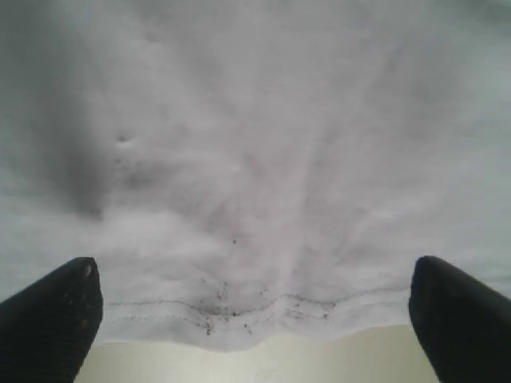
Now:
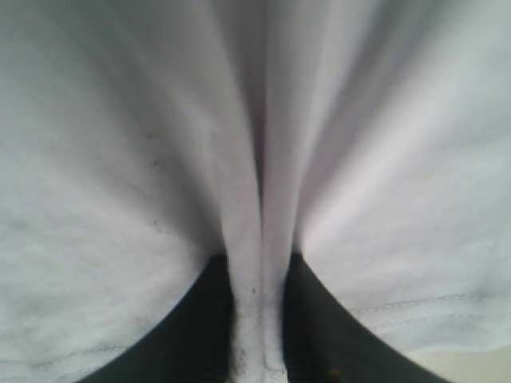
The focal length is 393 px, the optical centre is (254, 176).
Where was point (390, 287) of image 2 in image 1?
[379, 271]
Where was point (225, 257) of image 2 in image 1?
moved
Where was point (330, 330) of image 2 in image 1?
on the gripper
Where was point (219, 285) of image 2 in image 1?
on the gripper
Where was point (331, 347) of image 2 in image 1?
on the gripper
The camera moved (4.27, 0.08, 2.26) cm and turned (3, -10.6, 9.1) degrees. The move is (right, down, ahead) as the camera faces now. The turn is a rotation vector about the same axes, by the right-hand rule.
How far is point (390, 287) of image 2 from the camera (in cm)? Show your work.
Match in image 1: (379, 271)
Lens distortion: small
Without the rotation = (379, 271) rotated by (-3, 10.6, -9.1) degrees = (484, 273)
Disparity in x = 484 − 390 = 94 px
Pixels from centre = 484 − 254 = 230 px
Depth = (focal length × move right − pixels from centre × move ahead) / disparity = (393 × 4.27 − 230 × 2.26) / 94 = (1678.11 − 519.8) / 94 = 1158.31 / 94 = 12.3 cm
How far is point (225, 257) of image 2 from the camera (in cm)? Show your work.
Match in image 1: it moved, so can't triangulate
Depth by eye ≈ 11.4 cm
